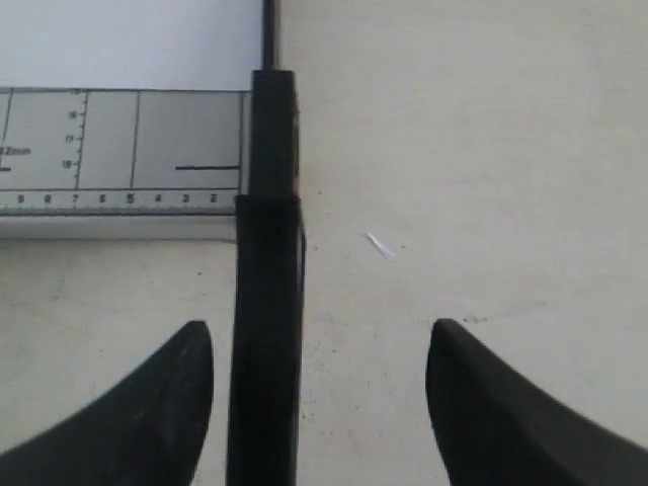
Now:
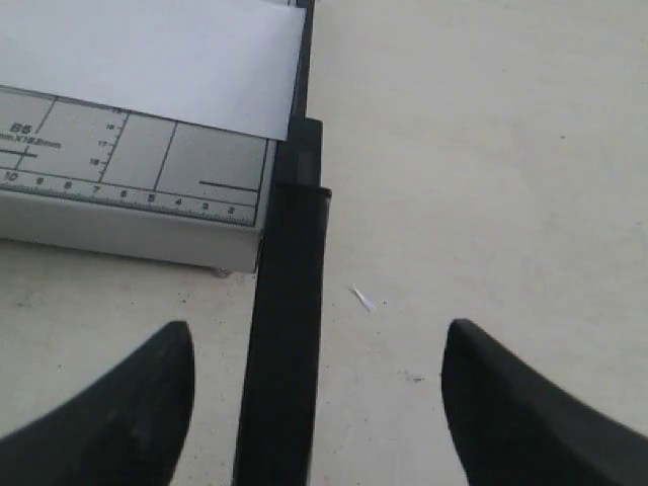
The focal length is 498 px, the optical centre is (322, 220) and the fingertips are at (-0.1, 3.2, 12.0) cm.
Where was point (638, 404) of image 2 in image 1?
out of view
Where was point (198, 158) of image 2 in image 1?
[170, 137]
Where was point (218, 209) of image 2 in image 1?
[199, 199]
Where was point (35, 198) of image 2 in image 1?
[20, 219]
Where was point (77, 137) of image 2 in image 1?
[43, 136]
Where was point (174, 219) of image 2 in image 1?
[157, 218]
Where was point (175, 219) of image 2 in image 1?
[156, 218]
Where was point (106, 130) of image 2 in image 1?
[70, 119]
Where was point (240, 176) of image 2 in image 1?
[217, 152]
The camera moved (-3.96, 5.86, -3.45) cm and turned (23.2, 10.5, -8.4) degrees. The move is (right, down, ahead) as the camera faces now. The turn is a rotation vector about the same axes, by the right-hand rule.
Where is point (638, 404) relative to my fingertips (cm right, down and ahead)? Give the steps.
Match in image 1: out of view, so can't triangulate
Depth by eye ≈ 21.9 cm
Right of the camera ≈ 13.7 cm
Down from the camera ≈ 8.0 cm
Offset = (right, down, depth) − fingertips = (13.7, 8.0, 21.9) − (-0.1, 3.2, 12.0) = (13.8, 4.8, 9.9) cm
Is that point where the fingertips would close? no
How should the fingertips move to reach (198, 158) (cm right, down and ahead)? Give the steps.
Match in image 1: (170, 137)
Lens distortion: small
Corrected for the turn = (170, 137) rotated by (-23.2, -10.5, 8.4) degrees = (61, 312)
Shift in y = 312 − 158 = 154 px
Pixels from centre = 312 − 220 = 92 px
Depth = (focal length × move down − pixels from centre × move ahead) / shift = (498 × 5.86 − 92 × (-3.45)) / 154 = (2918.28 − (-317.4)) / 154 = 3235.68 / 154 = 21.0 cm
Right of the camera = (x − centre x) × depth / focal length = (198 − 322) × 21.0 / 498 = -5.2 cm
Down from the camera = (y − centre y) × depth / focal length = (158 − 220) × 21.0 / 498 = -2.6 cm
Offset = (right, down, depth) − fingertips = (-5.2, -2.6, 21.0) − (-0.1, 3.2, 12.0) = (-5.1, -5.8, 9.0) cm
Is that point where the fingertips would close? no
